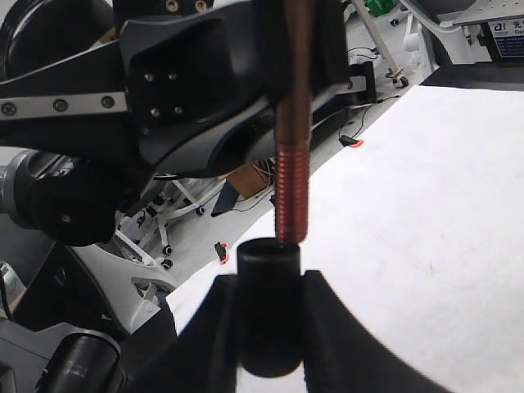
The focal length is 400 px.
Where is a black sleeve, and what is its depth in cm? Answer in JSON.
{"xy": [268, 318], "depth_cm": 10.2}
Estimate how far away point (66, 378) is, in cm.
39.2
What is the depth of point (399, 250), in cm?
46.0
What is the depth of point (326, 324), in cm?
8.5
